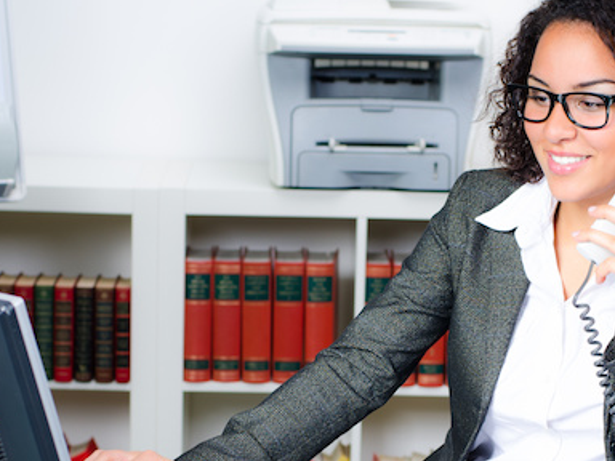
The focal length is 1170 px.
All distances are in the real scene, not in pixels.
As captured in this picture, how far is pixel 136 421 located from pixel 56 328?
274mm

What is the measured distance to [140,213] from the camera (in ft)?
8.25

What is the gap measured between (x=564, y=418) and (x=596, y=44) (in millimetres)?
520

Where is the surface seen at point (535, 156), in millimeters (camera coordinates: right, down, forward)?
(352, -115, 1804)

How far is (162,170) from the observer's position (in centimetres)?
275

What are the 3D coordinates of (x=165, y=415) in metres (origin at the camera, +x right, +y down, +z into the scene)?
(-0.31, 0.41, 2.58)

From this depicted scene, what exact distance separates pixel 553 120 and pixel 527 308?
0.27 meters

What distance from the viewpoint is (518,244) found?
5.59 ft

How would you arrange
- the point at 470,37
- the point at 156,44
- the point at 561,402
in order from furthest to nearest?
the point at 156,44 > the point at 470,37 > the point at 561,402

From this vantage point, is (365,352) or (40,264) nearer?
(365,352)

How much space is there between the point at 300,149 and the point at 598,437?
110 centimetres

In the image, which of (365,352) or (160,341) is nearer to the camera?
(365,352)

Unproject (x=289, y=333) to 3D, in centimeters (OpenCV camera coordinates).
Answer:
(-4, 23, 262)

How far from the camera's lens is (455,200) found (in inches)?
71.3

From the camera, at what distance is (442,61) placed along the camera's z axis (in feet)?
8.13

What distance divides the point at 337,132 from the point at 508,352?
0.95 m

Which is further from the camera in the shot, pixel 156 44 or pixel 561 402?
pixel 156 44

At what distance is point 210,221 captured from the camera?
9.50 feet

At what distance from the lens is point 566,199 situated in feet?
5.33

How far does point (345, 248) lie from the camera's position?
116 inches

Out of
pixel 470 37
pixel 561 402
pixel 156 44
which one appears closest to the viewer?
pixel 561 402

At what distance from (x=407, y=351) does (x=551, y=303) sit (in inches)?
8.8

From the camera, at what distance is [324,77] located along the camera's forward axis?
253 cm
